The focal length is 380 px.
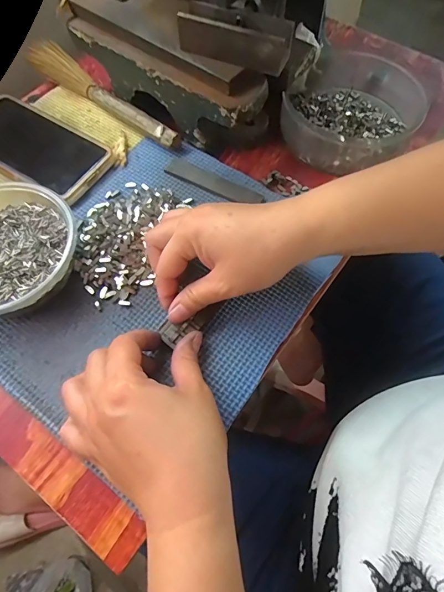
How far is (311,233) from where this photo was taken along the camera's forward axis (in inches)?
9.22

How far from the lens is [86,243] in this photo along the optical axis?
0.326 metres

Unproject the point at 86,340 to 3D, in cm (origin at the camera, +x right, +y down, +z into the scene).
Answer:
(-10.6, 3.5, 29.6)

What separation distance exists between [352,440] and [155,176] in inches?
11.64

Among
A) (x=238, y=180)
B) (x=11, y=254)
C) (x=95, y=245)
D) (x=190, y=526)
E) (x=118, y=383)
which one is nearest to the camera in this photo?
(x=190, y=526)

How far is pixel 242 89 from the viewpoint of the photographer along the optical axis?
1.077 ft

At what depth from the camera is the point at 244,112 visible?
1.046 feet

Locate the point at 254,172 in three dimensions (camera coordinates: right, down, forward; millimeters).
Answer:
(33, -125, 382)

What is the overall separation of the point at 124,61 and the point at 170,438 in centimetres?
33.9

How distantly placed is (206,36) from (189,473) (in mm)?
322

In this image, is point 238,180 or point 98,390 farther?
point 238,180

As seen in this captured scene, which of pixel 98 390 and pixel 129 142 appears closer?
pixel 98 390

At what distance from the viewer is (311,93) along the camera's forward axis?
1.383ft

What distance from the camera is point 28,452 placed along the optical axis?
0.269 metres

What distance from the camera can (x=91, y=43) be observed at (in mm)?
365

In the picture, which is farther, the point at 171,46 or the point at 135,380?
the point at 171,46

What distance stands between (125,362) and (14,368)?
11.5cm

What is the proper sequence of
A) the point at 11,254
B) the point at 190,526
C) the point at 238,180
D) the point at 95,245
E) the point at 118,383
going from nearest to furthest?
1. the point at 190,526
2. the point at 118,383
3. the point at 11,254
4. the point at 95,245
5. the point at 238,180

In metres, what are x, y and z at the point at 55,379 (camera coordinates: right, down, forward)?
(-0.125, 0.063, 0.284)

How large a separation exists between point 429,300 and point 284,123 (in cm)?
25.8

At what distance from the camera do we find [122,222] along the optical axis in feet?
1.077

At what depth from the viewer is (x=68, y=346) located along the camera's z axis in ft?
0.967
